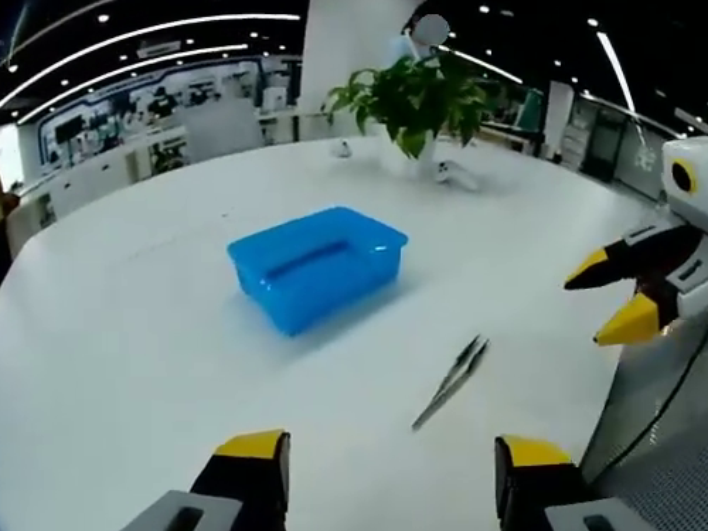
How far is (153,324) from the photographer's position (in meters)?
0.277

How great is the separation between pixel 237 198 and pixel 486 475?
60.2cm

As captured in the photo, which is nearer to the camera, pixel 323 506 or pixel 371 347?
pixel 323 506

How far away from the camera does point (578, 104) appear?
407.3cm

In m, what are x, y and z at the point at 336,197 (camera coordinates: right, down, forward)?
(-0.036, -0.132, 0.573)

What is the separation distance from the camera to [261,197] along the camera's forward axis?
1.886 feet

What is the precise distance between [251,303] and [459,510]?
27.5cm

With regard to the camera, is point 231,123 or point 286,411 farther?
point 231,123

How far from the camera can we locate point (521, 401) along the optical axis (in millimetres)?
206

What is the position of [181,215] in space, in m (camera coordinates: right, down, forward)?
(-0.341, -0.102, 0.514)

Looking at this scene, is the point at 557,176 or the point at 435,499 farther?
the point at 557,176

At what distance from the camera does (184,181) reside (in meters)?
0.710

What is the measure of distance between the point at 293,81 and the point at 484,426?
549.0 centimetres

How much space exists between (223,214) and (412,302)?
38.7 cm

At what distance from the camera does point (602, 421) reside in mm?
173

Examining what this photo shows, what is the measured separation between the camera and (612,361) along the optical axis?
0.229 meters

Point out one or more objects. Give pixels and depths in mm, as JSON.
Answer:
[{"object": "container", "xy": [319, 265], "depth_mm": 368}]

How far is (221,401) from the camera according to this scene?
0.210 metres
